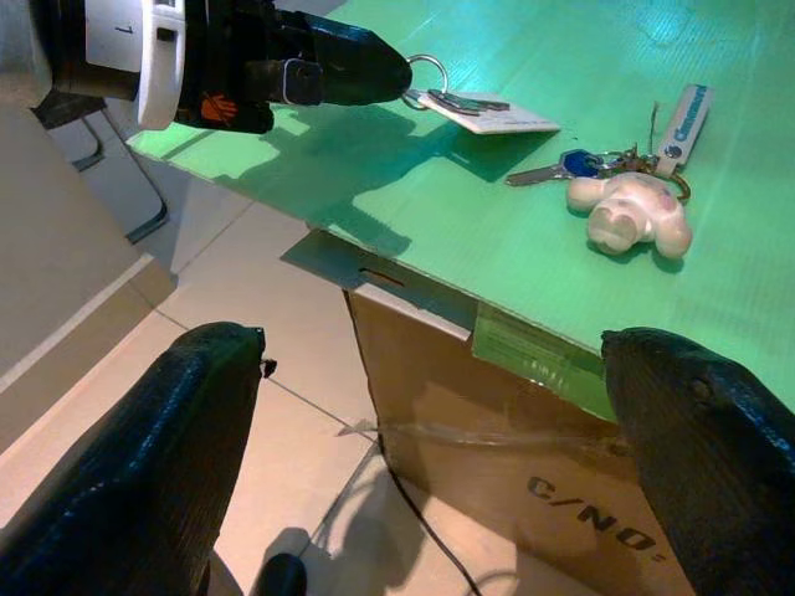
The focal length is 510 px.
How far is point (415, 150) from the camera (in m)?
0.26
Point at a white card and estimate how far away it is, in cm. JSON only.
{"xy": [512, 121], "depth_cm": 24.1}
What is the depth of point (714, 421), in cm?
6.8
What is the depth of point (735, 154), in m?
0.23
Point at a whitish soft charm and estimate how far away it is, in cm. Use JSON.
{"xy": [636, 207], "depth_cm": 19.8}
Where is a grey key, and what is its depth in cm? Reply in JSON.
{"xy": [578, 164], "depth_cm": 23.8}
